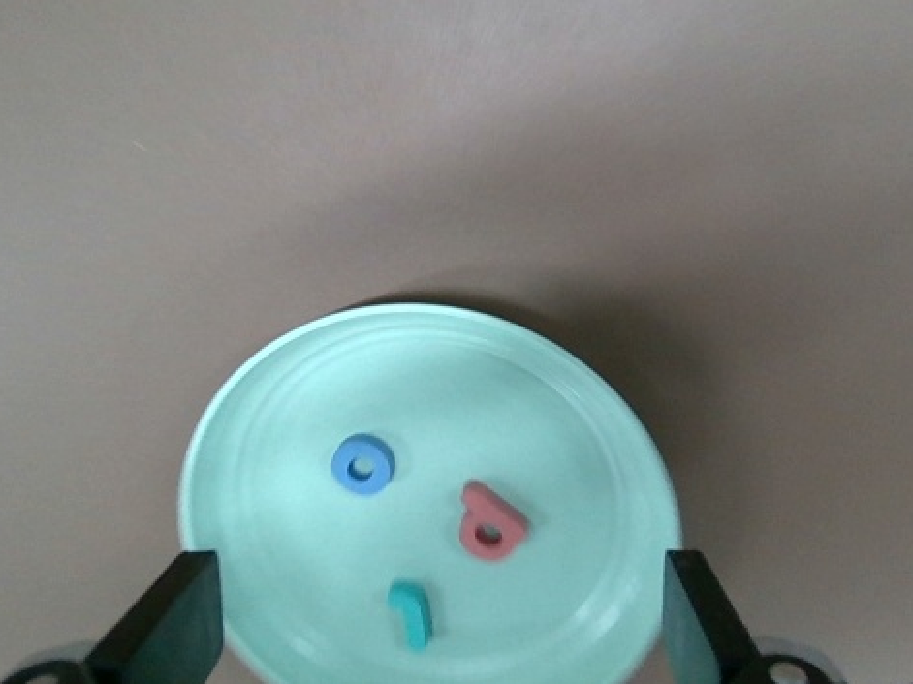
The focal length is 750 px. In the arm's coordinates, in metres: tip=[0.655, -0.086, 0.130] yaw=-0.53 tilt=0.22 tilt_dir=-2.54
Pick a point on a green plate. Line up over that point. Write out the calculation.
Green plate: pixel (545, 402)
Going straight down, the gripper lands at: (496, 353)
Error right in the image ≈ 0.019 m
Error up in the image ≈ -0.021 m
Image right, in the arm's axes = (cos(yaw), sin(yaw)) = (cos(-0.53), sin(-0.53)) = (0.863, -0.506)
Image up, in the arm's axes = (-sin(yaw), cos(yaw)) = (0.506, 0.863)
Move = error right * image right + error up * image up = 0.019 * (0.863, -0.506) + (-0.021) * (0.506, 0.863) = (0.006, -0.028) m
Goal = tip + move = (0.655, -0.086) + (0.006, -0.028) = (0.661, -0.114) m
Distance to move = sqrt(0.006^2 + (-0.028)^2) = 0.029 m
Already lined up (within 0.02 m)? 0.029 >= 0.02, so no
